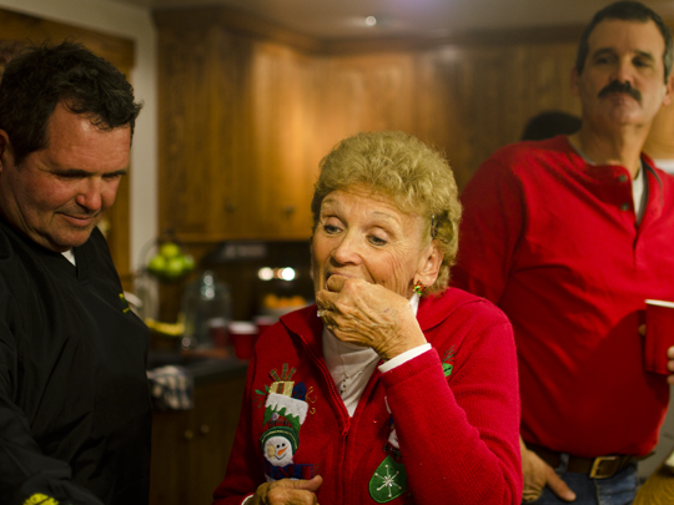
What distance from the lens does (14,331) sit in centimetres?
109

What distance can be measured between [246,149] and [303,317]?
3349 millimetres

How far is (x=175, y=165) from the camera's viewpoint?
14.4 feet

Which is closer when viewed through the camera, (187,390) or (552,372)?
(552,372)

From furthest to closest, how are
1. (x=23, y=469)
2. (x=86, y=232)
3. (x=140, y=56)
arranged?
(x=140, y=56), (x=86, y=232), (x=23, y=469)

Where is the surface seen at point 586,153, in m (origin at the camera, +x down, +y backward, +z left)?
(-0.21, -1.69, -0.54)

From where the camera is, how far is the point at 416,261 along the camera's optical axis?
48.3 inches

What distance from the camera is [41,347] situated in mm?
1139

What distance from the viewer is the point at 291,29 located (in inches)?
189

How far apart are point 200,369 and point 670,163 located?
3.06 m

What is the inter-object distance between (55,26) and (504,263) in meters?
2.95

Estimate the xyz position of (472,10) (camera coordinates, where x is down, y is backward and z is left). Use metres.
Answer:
(-1.36, -4.36, -0.76)

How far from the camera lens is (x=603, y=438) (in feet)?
5.25

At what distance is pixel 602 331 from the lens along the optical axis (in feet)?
5.22

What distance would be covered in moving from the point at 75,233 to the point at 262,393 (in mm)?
399

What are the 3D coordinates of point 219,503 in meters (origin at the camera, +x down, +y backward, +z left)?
(0.43, -1.30, 0.20)

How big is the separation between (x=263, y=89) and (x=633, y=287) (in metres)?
3.44

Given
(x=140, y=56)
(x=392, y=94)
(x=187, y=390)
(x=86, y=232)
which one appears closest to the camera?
(x=86, y=232)

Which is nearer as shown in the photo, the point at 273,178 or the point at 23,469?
the point at 23,469

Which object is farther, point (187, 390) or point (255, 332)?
point (255, 332)

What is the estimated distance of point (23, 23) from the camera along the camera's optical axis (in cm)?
359

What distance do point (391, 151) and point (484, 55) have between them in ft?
12.8

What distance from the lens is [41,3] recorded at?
3.69 metres
